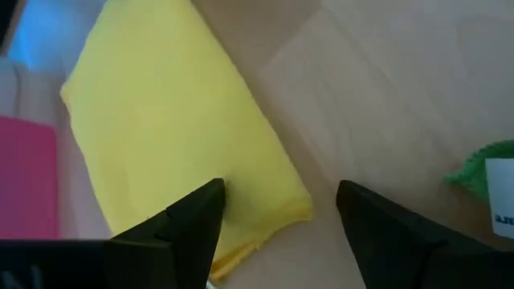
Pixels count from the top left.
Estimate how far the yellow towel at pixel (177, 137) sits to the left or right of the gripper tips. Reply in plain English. My estimate is 5.8 cm left.
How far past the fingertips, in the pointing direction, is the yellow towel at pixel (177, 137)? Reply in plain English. Around 4.9 cm forward.
